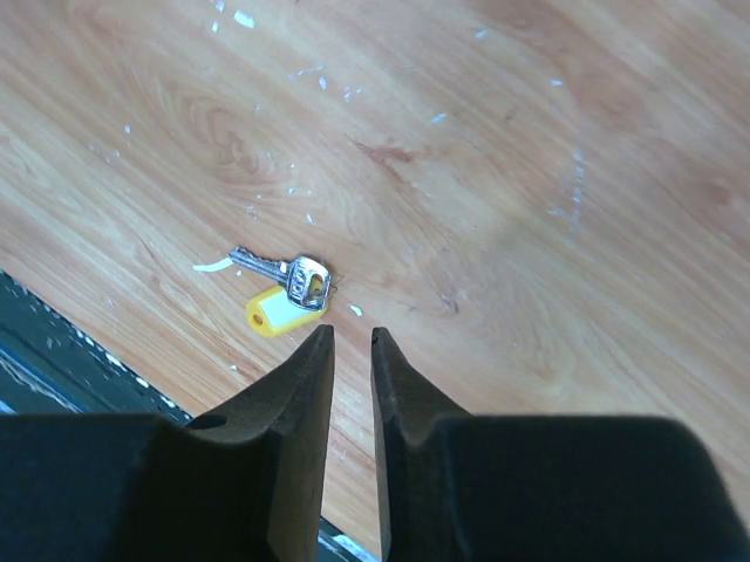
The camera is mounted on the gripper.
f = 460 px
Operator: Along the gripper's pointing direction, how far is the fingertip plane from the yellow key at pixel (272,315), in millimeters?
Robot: 48
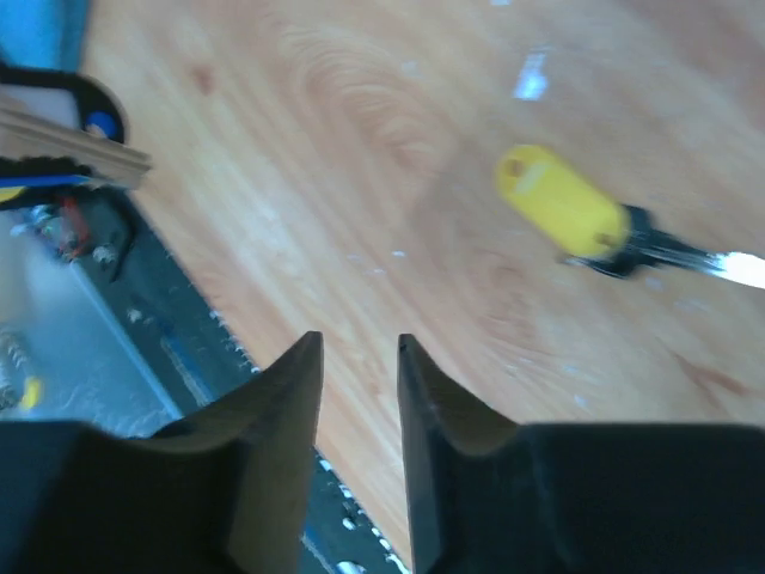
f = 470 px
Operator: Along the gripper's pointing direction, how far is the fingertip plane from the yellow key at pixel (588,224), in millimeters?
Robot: 35
